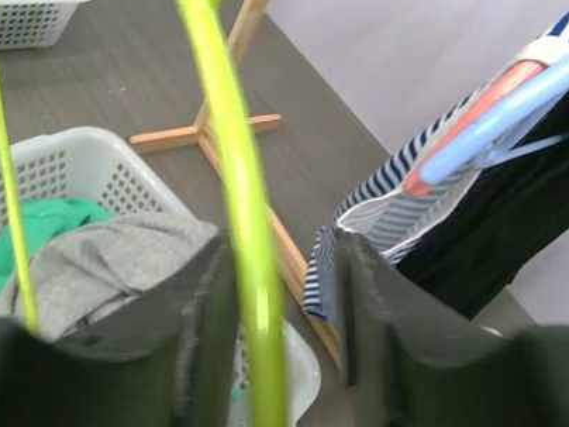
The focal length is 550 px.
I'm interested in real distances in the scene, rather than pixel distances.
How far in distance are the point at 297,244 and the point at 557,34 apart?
1.699 feet

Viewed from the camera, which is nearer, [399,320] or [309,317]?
[399,320]

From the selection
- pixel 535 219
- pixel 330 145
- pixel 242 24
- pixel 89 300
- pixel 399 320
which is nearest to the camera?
pixel 399 320

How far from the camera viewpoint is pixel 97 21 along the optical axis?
2.704 ft

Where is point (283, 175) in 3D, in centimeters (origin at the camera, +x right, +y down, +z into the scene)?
(-0.1, -5.5, 78.2)

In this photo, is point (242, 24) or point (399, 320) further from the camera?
point (242, 24)

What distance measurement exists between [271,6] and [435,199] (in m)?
0.82

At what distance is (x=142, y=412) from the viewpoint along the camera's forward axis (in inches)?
2.58

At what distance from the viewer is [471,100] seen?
0.27 meters

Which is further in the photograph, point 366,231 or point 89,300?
point 89,300

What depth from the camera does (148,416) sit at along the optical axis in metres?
0.07

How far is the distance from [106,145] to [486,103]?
429 millimetres

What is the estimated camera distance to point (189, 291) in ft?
0.33

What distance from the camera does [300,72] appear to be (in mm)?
954

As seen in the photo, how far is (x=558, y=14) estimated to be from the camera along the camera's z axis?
0.66 metres

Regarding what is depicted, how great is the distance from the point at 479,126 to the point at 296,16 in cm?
83.8

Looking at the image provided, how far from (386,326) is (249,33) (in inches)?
23.53

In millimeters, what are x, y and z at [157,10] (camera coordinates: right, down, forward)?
(-210, -336, 896)

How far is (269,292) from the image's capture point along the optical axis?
11.8 centimetres

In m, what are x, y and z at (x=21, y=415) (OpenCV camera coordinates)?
(-0.021, 0.016, 0.045)

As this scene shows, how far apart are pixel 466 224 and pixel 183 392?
307 millimetres

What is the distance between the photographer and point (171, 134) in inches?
28.14

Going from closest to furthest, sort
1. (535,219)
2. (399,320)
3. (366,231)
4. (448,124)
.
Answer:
(399,320) < (448,124) < (366,231) < (535,219)
